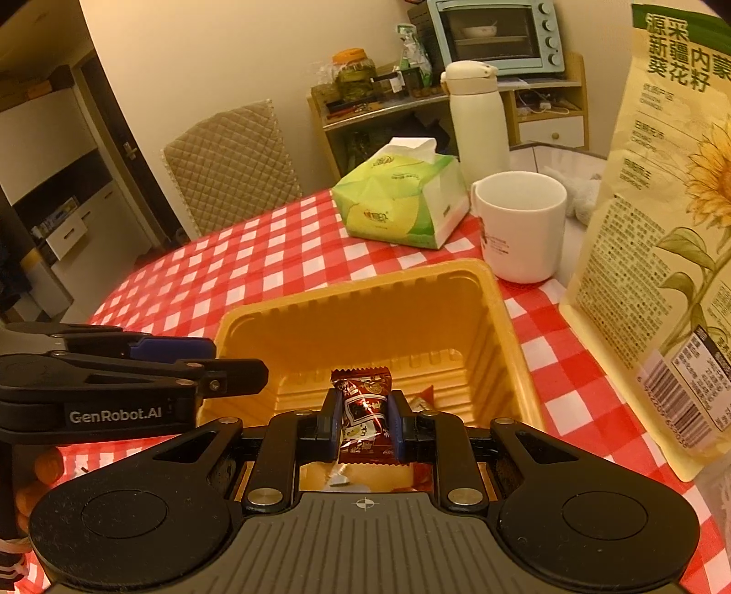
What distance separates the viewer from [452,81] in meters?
0.326

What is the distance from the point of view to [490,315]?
7.89 inches

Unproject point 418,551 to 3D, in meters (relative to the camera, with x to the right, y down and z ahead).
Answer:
(0.008, 0.037, 0.044)

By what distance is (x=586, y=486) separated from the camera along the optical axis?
5.2cm

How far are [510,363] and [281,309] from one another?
0.564 feet

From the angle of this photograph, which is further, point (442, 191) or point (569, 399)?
point (442, 191)

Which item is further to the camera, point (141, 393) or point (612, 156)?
point (612, 156)

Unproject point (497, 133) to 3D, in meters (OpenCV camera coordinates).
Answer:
(0.163, -0.225, 0.355)

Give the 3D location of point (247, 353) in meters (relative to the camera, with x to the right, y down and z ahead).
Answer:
(-0.097, 0.031, 0.269)

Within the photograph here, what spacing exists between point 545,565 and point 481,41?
1216 mm

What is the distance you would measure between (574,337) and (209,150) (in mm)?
1187

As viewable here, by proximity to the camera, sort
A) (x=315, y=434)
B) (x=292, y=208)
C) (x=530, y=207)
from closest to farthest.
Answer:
(x=315, y=434) < (x=530, y=207) < (x=292, y=208)

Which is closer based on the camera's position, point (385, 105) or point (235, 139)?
point (385, 105)

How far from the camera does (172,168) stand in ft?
3.217

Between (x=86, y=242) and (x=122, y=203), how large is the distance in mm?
700

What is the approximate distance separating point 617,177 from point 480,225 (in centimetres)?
13.3

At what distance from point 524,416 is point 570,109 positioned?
1191 millimetres

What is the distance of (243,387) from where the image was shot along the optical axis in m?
0.159

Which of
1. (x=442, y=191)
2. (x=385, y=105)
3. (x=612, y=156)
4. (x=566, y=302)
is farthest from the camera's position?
(x=385, y=105)

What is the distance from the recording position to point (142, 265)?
8.188 ft

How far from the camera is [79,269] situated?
180.6 centimetres

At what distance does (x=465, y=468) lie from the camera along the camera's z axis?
0.218 ft

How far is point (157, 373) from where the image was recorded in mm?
111
